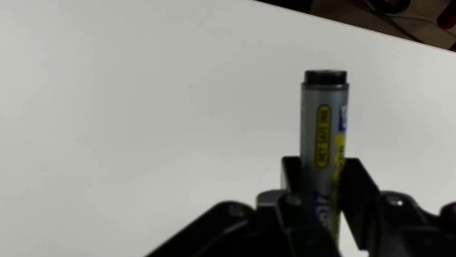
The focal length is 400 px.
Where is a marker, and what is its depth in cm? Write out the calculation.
Location: (325, 86)
Endpoints: (300, 154), (344, 156)
Apparent size = sqrt((344 - 300)^2 + (156 - 154)^2) = 44 px
True size: about 1.8 cm
Distance from the camera = focal length * true size / apparent size = 400 * 1.8 / 44 = 16.4 cm
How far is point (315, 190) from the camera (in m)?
0.16
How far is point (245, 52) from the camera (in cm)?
41.1
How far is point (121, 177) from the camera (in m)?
0.37
